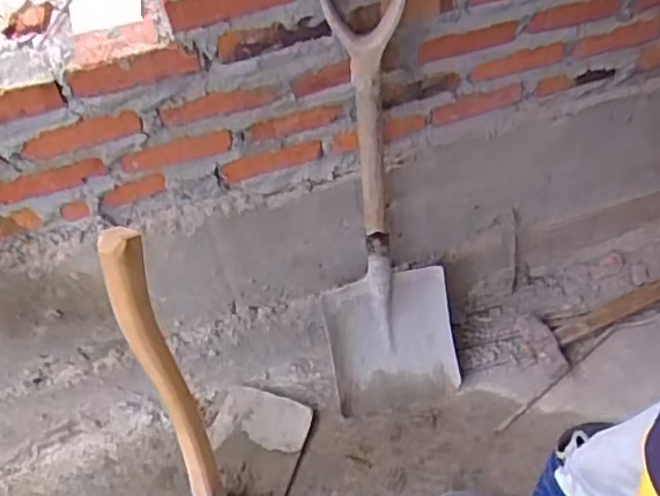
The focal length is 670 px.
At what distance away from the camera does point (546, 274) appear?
1.450 meters

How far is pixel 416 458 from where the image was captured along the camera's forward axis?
124.5 cm

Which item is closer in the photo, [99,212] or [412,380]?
[99,212]

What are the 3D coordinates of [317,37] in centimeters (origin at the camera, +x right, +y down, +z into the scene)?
(-1.6, -28.4, 93.5)

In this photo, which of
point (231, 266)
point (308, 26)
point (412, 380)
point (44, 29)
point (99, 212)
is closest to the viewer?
point (308, 26)

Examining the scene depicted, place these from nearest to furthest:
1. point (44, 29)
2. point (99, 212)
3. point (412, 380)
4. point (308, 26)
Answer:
point (308, 26), point (99, 212), point (412, 380), point (44, 29)

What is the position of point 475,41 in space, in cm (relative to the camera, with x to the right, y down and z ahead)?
(21.8, -30.7, 100.9)

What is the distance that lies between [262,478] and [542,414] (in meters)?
0.549

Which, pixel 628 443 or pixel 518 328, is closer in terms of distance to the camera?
pixel 628 443

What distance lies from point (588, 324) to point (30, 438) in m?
1.132

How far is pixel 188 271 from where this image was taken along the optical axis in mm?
1176

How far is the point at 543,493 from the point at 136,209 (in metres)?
0.734

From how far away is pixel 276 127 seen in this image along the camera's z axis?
1029mm

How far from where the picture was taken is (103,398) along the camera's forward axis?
1.332 meters

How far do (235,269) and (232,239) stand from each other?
74 millimetres

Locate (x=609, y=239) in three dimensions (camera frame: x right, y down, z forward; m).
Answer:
(0.617, -0.018, 1.450)

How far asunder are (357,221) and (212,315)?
0.323 metres

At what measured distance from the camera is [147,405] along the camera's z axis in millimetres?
1371

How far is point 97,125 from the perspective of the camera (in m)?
0.946

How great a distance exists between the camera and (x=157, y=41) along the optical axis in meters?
0.898

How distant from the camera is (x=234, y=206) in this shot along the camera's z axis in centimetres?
109.6

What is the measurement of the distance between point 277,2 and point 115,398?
828mm

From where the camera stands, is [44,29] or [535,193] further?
[44,29]
